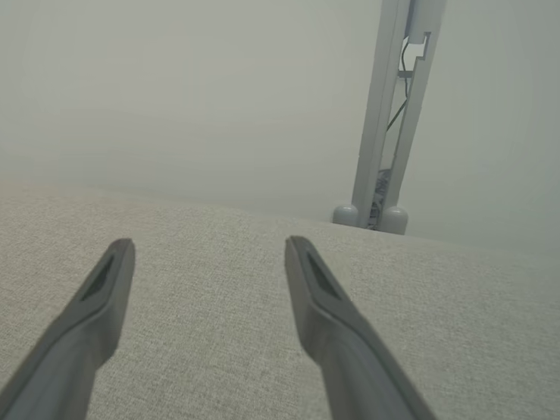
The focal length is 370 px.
Need the closer of the spot at (376,298) and the spot at (307,103) to the camera. the spot at (376,298)
At what distance from the camera does the grey post @ (394,101) appear in inches? 23.4 inches
From the viewpoint of this shot, is the spot at (208,186) under 54 inches away? yes
